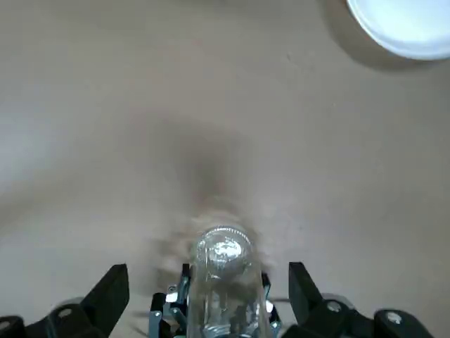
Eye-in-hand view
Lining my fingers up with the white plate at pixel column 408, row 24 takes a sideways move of 18.6 centimetres right.
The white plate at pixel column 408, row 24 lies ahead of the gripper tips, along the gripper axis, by 13.1 centimetres.
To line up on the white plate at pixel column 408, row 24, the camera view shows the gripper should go up.
